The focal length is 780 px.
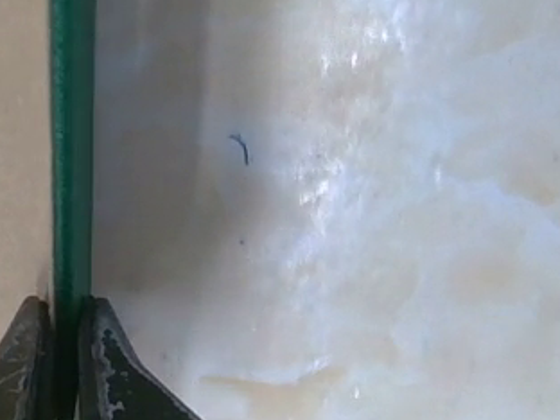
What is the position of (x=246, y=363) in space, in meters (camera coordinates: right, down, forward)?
(-0.007, 0.032, 0.165)

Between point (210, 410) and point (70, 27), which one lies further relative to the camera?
point (210, 410)

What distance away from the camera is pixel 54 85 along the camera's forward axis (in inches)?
4.66

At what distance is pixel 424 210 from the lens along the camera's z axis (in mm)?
151

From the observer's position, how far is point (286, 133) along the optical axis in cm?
14.2

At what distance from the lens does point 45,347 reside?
10.9 centimetres

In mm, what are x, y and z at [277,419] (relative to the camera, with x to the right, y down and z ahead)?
(-1, 45, 172)

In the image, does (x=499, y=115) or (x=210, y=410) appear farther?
(x=210, y=410)

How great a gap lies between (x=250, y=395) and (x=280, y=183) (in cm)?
5.0

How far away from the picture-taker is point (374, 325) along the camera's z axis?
162 mm

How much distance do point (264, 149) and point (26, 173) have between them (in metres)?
0.04

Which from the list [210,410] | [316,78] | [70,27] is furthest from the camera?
[210,410]

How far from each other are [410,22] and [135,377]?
0.243 ft

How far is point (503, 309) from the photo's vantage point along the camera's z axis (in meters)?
0.16

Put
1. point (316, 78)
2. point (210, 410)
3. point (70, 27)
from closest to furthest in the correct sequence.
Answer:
point (70, 27) → point (316, 78) → point (210, 410)

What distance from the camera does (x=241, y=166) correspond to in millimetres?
144

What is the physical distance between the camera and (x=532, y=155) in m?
0.15

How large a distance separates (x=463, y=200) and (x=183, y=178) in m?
0.05

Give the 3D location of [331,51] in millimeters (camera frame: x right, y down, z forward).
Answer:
(8, -27, 136)

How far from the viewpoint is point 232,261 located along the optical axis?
0.503 feet

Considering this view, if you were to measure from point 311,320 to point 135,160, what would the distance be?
0.159 feet
